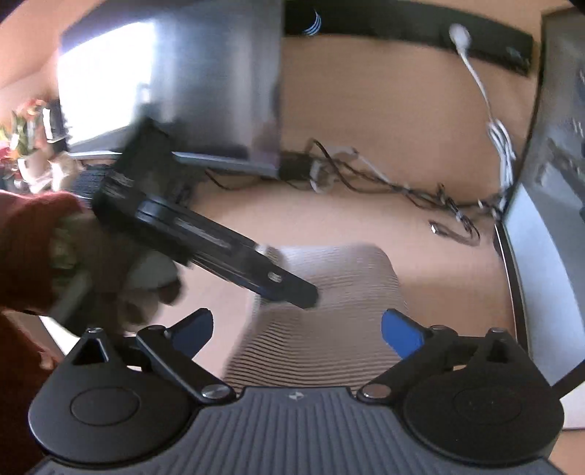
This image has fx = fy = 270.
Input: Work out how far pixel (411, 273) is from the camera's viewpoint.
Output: 35.3 centimeters.
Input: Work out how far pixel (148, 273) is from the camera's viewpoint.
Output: 18.5 centimeters.
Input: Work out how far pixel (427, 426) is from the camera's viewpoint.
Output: 4.1 centimeters.
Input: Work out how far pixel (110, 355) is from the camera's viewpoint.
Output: 6.1 centimeters.
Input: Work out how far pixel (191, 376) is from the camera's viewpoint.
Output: 6.1 centimeters.
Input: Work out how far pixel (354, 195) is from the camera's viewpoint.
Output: 50.7 centimeters.
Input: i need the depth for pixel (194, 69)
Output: 33.0 centimeters.
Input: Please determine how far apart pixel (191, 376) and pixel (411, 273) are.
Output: 35.0 centimeters.
